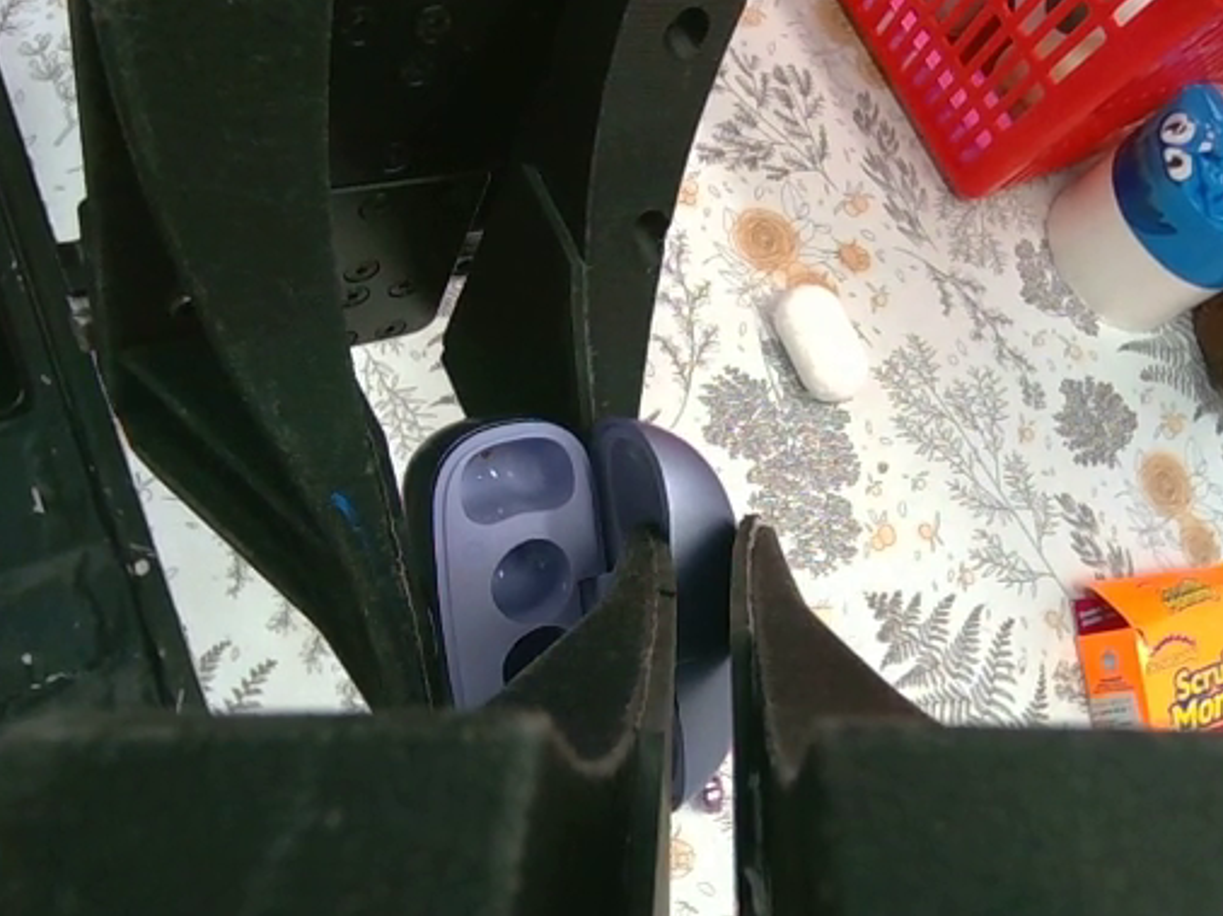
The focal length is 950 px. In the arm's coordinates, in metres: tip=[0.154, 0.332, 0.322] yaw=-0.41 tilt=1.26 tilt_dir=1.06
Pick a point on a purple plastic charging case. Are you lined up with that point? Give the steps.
Purple plastic charging case: at (537, 511)
Spot straight below the gripper: (709, 546)
Gap right in the picture: about -0.027 m
Gap up in the picture: about 0.005 m
Picture right, in the arm's axes = (cos(yaw), sin(yaw)) = (cos(-0.41), sin(-0.41)) = (0.917, -0.399)
Picture up, in the arm's axes = (-sin(yaw), cos(yaw)) = (0.399, 0.917)
Move = gap right * picture right + gap up * picture up = -0.027 * (0.917, -0.399) + 0.005 * (0.399, 0.917) = (-0.023, 0.015) m
New position = tip + move = (0.154, 0.332) + (-0.023, 0.015) = (0.131, 0.347) m
Length of the move = sqrt((-0.023)^2 + 0.015^2) = 0.027 m
Lined up (within 0.02 m)? 0.027 >= 0.02, so no
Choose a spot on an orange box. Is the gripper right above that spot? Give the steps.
Orange box: at (1178, 648)
Spot straight below the gripper: (709, 546)
Gap right in the picture: about 0.336 m
Gap up in the picture: about 0.035 m (measured in the arm's xy plane; from this camera angle, the point appears below the landing spot)
Picture right, in the arm's axes = (cos(yaw), sin(yaw)) = (cos(-0.41), sin(-0.41)) = (0.917, -0.399)
Picture up, in the arm's axes = (-sin(yaw), cos(yaw)) = (0.399, 0.917)
Move = gap right * picture right + gap up * picture up = 0.336 * (0.917, -0.399) + 0.035 * (0.399, 0.917) = (0.322, -0.102) m
New position = tip + move = (0.154, 0.332) + (0.322, -0.102) = (0.476, 0.230) m
Length of the move = sqrt(0.322^2 + (-0.102)^2) = 0.338 m
Lined up (within 0.02 m)? 0.338 >= 0.02, so no
